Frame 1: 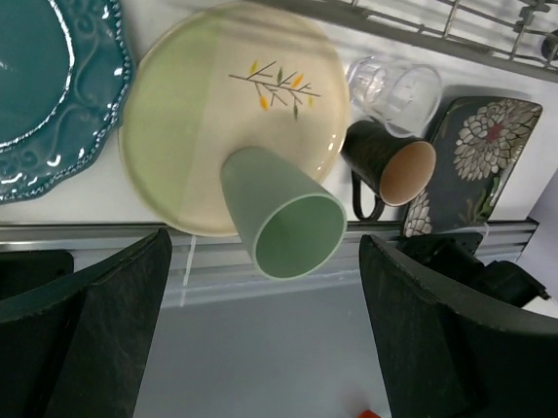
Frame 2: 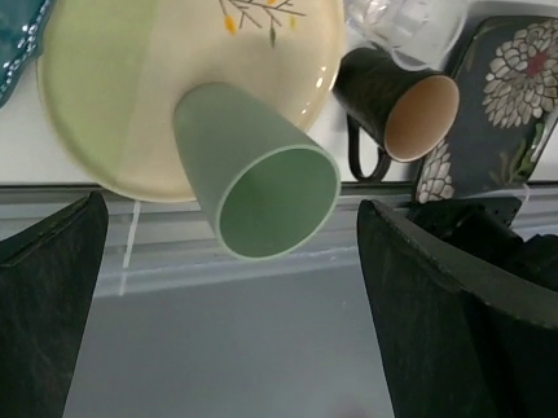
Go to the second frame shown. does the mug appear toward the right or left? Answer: right
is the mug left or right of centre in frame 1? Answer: right
